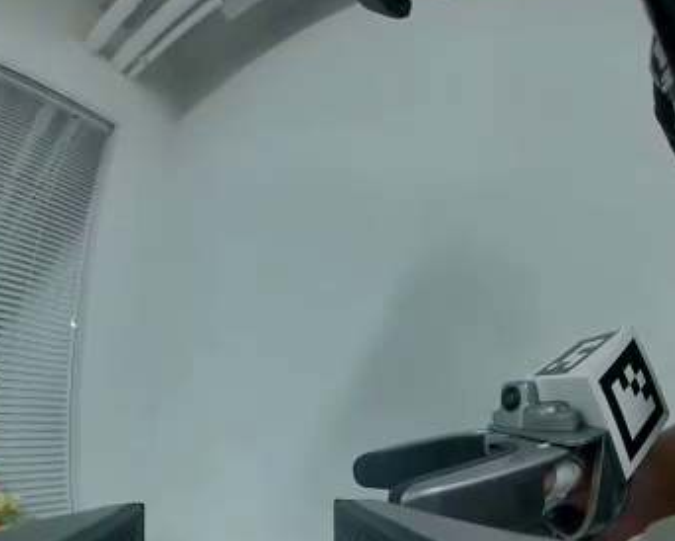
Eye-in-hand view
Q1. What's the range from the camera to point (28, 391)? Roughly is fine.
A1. approx. 473 mm

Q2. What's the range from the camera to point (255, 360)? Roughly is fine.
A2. approx. 720 mm

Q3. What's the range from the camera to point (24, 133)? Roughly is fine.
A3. approx. 697 mm

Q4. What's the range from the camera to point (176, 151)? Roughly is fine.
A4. approx. 1295 mm

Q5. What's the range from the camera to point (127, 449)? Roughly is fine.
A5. approx. 653 mm

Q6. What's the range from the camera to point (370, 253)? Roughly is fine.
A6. approx. 717 mm

